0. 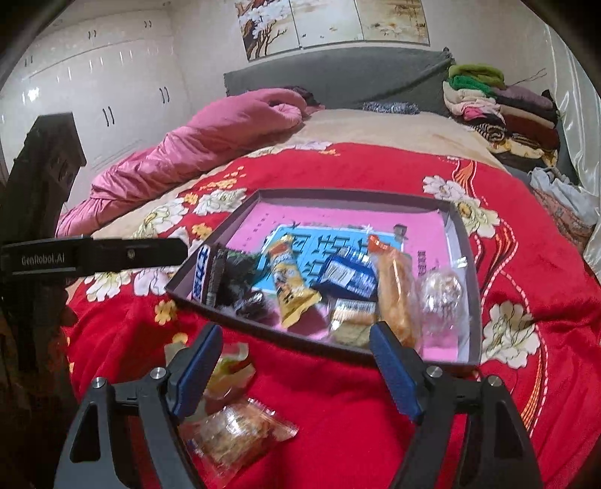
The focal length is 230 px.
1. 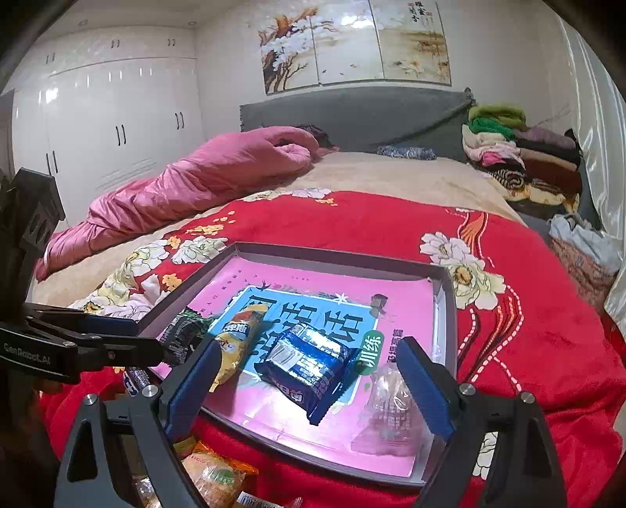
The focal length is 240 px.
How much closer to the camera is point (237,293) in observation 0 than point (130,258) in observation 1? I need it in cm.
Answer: 15.3 centimetres
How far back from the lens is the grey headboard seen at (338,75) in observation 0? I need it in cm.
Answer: 143.8 centimetres
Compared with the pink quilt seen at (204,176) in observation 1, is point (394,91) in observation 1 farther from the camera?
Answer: yes
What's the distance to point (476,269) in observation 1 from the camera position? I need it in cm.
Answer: 26.8 centimetres
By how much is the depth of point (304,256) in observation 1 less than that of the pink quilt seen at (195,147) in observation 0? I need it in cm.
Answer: 33.2 centimetres
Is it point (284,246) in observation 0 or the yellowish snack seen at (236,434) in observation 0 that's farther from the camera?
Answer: point (284,246) in observation 0
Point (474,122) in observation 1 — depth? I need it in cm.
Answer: 108.1 centimetres
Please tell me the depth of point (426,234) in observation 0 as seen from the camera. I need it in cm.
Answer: 24.9 centimetres
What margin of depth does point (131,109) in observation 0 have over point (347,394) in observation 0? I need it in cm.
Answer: 135.8 centimetres
